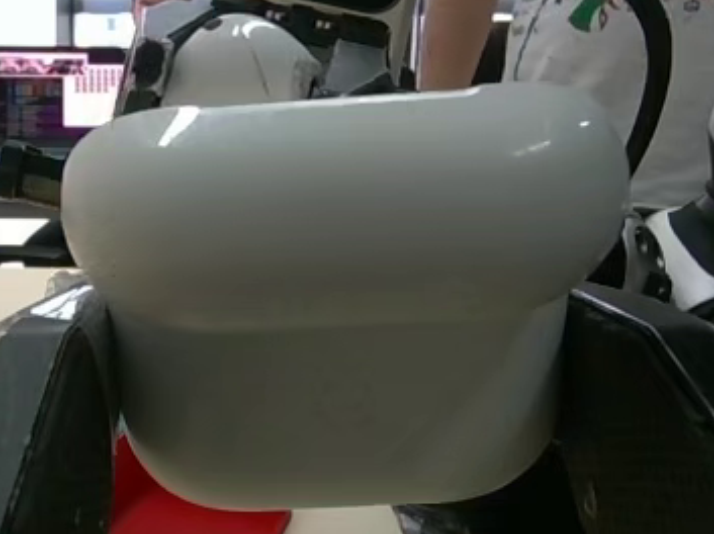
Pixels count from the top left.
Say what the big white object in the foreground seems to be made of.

Glossy plastic

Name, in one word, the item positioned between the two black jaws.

Case

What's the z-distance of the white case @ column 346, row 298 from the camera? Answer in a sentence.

The camera sees the white case @ column 346, row 298 at a depth of 8.0 cm.

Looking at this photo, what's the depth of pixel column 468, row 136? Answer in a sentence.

The depth of pixel column 468, row 136 is 7.9 cm.

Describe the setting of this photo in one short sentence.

It is an indoor workspace with a lit screen and robotic equipment in the background.

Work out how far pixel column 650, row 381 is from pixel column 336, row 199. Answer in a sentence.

Taking depth into account, pixel column 650, row 381 and pixel column 336, row 199 are 3.4 cm apart.

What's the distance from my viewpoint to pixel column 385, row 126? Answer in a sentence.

The range from the camera to pixel column 385, row 126 is 8.0 cm.

